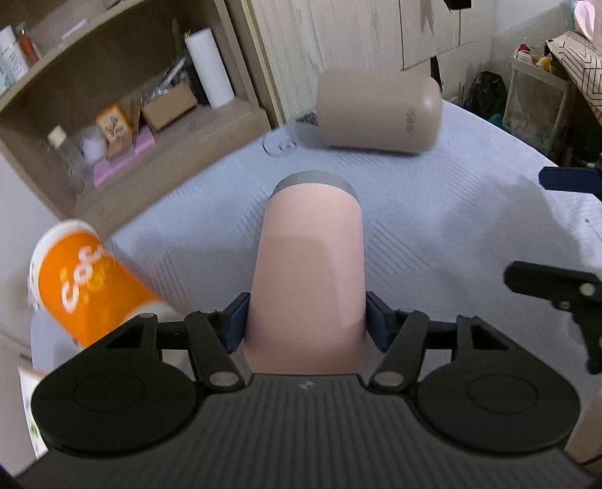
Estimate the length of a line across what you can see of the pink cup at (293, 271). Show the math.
Real size ≈ 5.2 cm
Opposite edges: (255, 270), (364, 274)
Size in pixels = √((364 − 255)² + (274 − 270)²) = 109 px
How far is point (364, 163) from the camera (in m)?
0.25
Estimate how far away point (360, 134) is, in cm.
22.5
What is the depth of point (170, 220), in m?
0.25
